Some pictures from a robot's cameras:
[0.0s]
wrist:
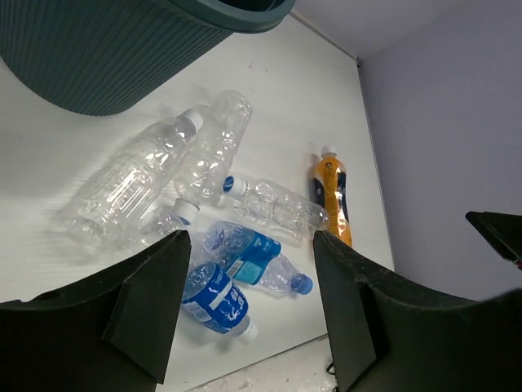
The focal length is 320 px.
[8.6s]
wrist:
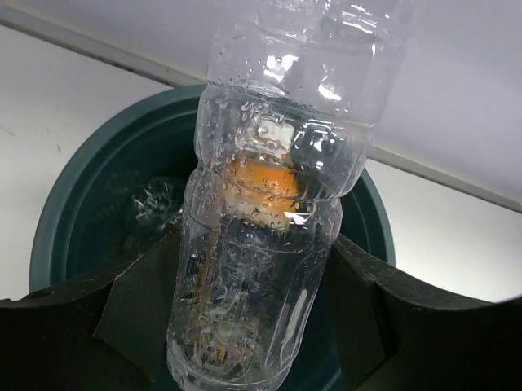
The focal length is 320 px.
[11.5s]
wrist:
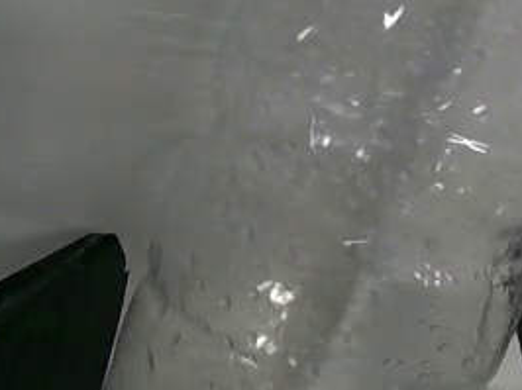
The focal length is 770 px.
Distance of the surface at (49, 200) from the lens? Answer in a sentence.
Seen from the camera, the surface at (49, 200) lies at a depth of 6.1 inches.
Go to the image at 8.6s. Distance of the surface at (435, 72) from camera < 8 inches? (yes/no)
No.
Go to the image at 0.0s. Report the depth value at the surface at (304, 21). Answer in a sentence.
The distance between the lens and the surface at (304, 21) is 31.1 inches.
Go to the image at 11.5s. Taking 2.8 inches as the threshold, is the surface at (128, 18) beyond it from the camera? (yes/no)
Yes.
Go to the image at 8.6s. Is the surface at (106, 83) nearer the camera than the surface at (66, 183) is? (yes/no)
No.
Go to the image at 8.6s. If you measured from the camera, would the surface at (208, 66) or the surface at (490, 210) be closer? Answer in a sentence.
Out of the surface at (208, 66) and the surface at (490, 210), closest to the camera is the surface at (208, 66).
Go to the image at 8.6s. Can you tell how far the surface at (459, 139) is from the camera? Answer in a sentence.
From the lens, the surface at (459, 139) is about 21.4 inches away.
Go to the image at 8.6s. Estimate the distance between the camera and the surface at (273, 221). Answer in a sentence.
The surface at (273, 221) sits 4.8 inches from the camera.
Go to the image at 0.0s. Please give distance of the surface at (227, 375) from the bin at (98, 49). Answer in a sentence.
A string stretched from the surface at (227, 375) to the bin at (98, 49) would measure 16.1 inches.
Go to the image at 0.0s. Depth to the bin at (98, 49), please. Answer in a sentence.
The distance between the lens and the bin at (98, 49) is 9.8 inches.
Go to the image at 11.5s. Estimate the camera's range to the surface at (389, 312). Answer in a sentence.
From where the picture was taken, the surface at (389, 312) is about 6.0 inches away.
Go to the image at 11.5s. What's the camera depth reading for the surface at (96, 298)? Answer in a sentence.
Looking through the camera, the surface at (96, 298) is about 5.5 inches away.
